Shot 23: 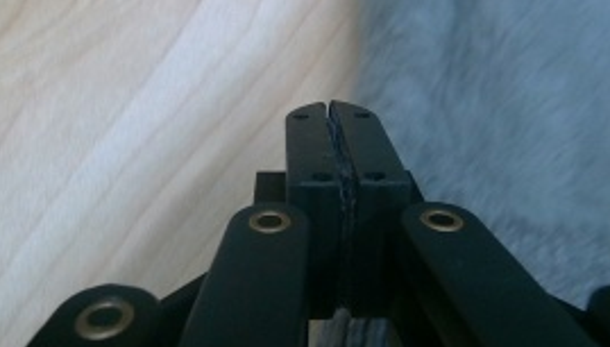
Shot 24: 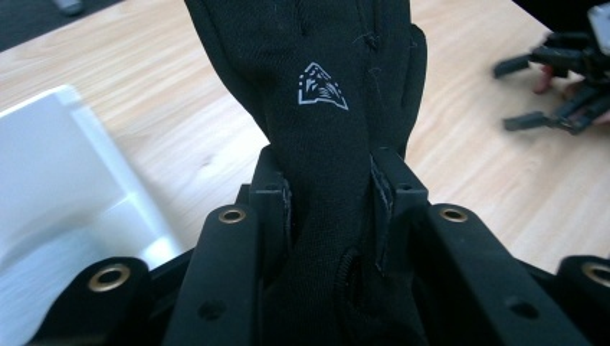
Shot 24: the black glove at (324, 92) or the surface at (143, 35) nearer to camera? the black glove at (324, 92)
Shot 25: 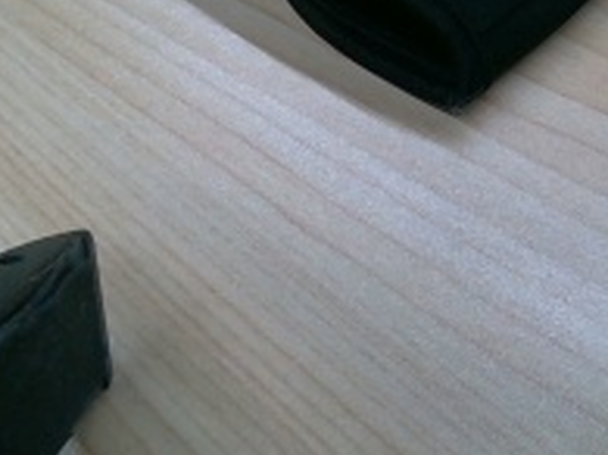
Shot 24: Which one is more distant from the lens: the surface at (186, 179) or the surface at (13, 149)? the surface at (186, 179)
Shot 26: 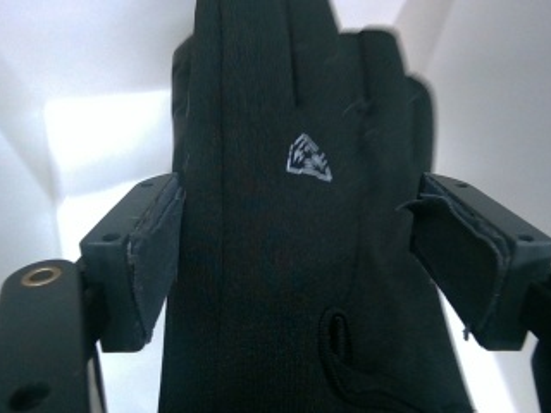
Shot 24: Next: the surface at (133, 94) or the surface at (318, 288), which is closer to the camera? the surface at (318, 288)
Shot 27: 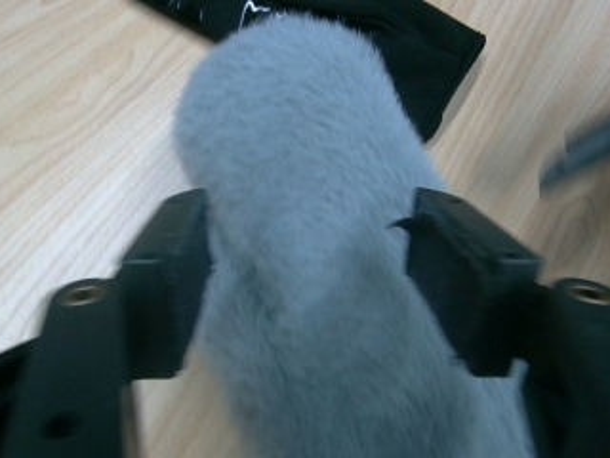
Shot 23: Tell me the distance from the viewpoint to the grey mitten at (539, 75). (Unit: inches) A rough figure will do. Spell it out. six inches
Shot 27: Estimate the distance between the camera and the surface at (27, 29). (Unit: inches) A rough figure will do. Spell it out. eight inches
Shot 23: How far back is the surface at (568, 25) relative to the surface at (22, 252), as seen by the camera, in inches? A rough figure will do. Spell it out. one inch
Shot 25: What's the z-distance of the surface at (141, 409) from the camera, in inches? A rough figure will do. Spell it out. four inches
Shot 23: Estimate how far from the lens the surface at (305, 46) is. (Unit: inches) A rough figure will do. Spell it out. six inches
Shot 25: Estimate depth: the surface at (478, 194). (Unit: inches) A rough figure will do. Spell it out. four inches
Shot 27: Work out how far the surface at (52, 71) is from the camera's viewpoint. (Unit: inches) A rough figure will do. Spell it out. eight inches
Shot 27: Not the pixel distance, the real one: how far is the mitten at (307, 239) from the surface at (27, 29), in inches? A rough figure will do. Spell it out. eight inches
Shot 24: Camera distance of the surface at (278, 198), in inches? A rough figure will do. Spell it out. three inches
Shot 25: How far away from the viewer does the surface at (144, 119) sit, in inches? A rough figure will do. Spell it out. five inches
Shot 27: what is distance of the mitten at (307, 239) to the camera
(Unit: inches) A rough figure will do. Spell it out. six inches
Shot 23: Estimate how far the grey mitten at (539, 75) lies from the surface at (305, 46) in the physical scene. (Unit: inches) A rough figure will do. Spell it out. three inches
